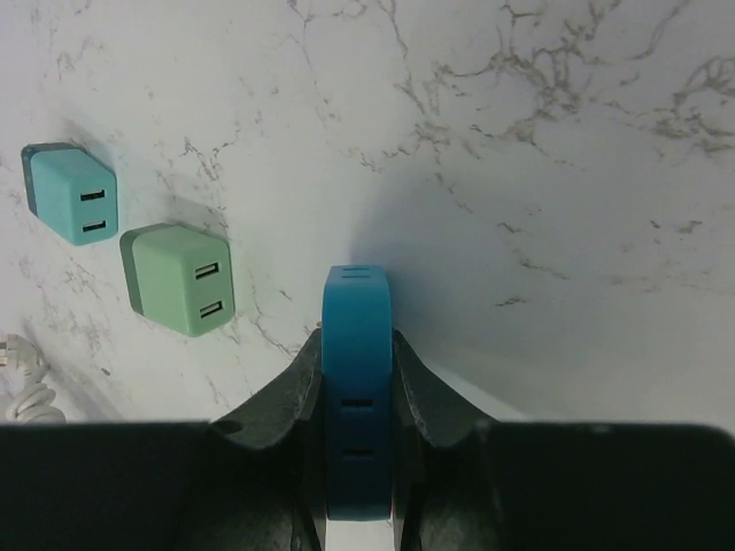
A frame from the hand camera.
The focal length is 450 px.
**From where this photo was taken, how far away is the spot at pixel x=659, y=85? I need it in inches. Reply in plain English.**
The depth of the spot at pixel x=659, y=85 is 3.7 in.

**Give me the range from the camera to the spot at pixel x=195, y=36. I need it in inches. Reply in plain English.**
The distance from the camera to the spot at pixel x=195, y=36 is 6.7 in.

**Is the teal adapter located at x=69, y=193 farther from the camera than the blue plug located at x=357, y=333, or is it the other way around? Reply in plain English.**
Of the teal adapter located at x=69, y=193 and the blue plug located at x=357, y=333, the one farther from the camera is the teal adapter.

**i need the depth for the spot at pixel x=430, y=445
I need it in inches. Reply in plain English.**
From where the picture was taken, the spot at pixel x=430, y=445 is about 2.4 in away.

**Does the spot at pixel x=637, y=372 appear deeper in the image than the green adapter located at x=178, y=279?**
No.

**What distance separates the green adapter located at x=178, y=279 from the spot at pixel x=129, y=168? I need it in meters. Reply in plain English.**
The 3D distance between the green adapter located at x=178, y=279 and the spot at pixel x=129, y=168 comes to 0.084 m.

